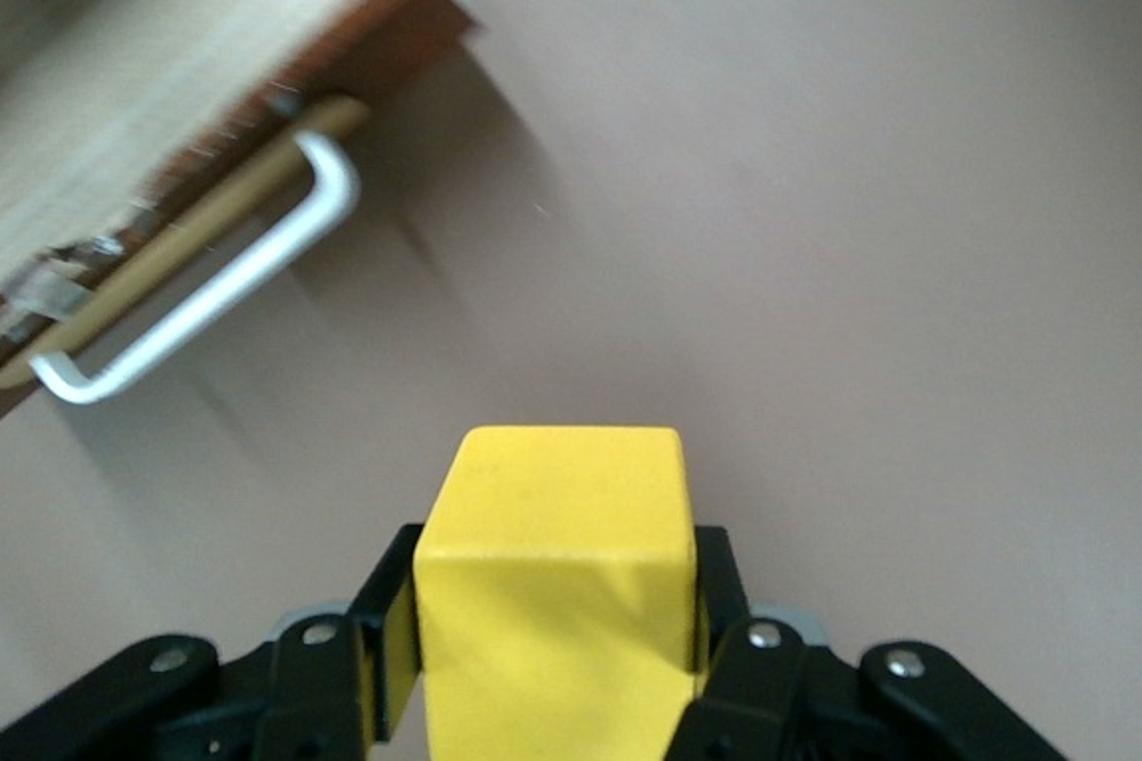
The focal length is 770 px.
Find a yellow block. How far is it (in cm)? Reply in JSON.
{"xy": [555, 555], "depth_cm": 13.0}
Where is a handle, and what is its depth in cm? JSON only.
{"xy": [332, 195], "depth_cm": 31.1}
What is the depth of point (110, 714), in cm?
9.7
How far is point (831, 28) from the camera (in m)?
0.433
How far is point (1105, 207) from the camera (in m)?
0.419
